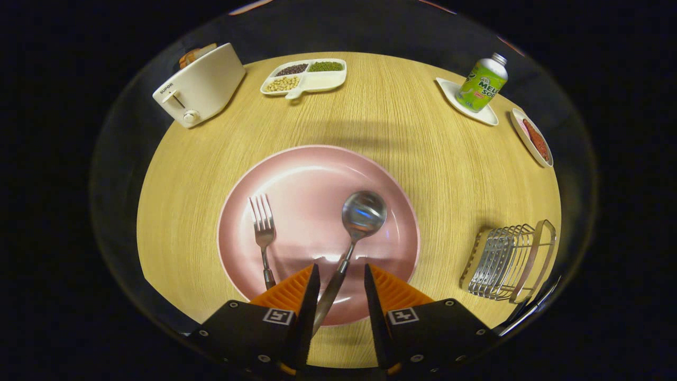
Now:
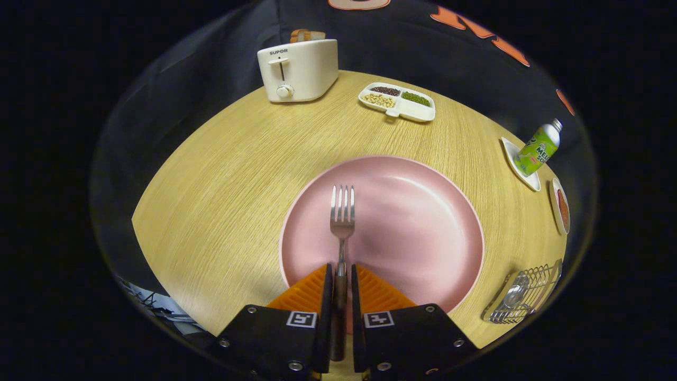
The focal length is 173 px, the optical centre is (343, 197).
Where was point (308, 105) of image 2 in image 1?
[218, 117]
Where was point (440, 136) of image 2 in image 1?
[356, 97]
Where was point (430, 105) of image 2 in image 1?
[342, 67]
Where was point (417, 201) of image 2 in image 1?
[332, 187]
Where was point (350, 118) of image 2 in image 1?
[255, 115]
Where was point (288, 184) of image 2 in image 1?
[219, 208]
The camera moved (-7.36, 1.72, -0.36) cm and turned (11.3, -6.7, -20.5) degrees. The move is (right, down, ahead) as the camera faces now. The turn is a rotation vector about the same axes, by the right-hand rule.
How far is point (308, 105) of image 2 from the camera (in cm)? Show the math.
Match in image 1: (218, 117)
Lens distortion: too large to triangulate
Depth ≈ 30.0 cm
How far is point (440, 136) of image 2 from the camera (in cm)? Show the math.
Match in image 1: (356, 97)
Lens distortion: too large to triangulate
Depth ≈ 25.6 cm
